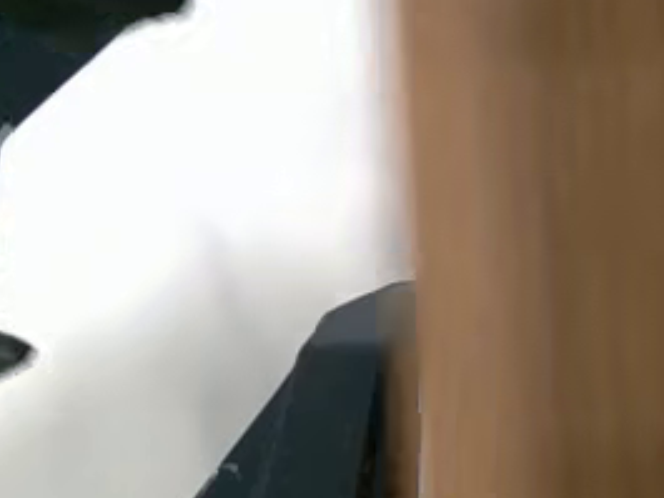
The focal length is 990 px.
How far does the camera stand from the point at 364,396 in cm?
7.1

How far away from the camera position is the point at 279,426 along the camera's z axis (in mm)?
72

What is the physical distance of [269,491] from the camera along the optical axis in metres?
0.07

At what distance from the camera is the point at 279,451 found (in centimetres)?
6.9
